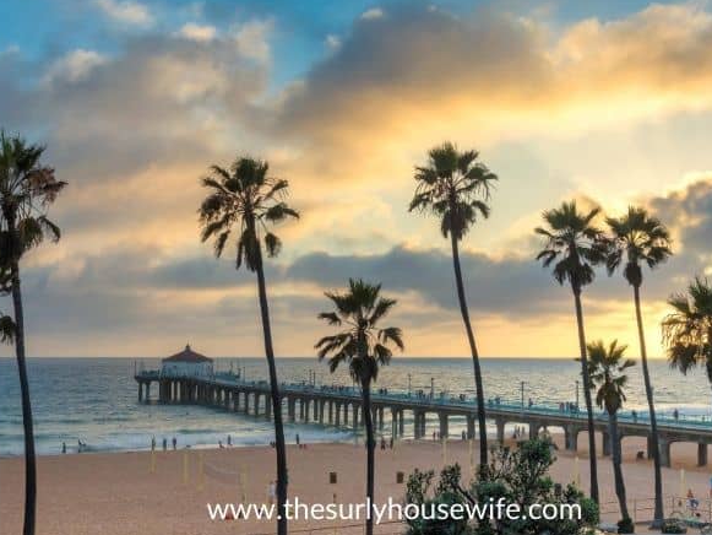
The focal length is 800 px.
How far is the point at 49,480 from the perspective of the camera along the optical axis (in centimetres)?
5029

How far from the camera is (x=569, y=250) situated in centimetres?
3191

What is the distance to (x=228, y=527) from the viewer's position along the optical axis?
3438 cm

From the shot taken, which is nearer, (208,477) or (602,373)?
(602,373)

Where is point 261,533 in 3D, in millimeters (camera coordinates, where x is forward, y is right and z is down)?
(32824, -3805, 10751)

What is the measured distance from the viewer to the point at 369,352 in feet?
85.4

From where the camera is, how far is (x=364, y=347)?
1019 inches

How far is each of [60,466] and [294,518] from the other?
27439mm

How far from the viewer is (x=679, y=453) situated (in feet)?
215

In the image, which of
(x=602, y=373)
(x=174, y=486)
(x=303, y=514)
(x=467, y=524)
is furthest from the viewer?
(x=174, y=486)

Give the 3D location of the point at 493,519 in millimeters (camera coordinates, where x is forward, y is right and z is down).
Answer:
(9671, 1665, 3053)

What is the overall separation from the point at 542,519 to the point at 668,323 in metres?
16.3

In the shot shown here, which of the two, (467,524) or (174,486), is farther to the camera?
(174,486)

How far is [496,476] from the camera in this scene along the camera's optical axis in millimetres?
10111

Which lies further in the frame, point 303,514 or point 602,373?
point 303,514

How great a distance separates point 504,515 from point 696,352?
1664cm

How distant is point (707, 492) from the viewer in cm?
4507

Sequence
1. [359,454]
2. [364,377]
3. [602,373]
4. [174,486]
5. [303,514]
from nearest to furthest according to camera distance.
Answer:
[364,377]
[602,373]
[303,514]
[174,486]
[359,454]

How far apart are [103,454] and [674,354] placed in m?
51.4

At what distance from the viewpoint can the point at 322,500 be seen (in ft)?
142

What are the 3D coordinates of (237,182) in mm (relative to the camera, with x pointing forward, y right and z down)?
(23121, -3371, -2424)

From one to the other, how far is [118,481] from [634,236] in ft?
112

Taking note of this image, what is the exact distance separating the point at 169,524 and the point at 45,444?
4965 centimetres
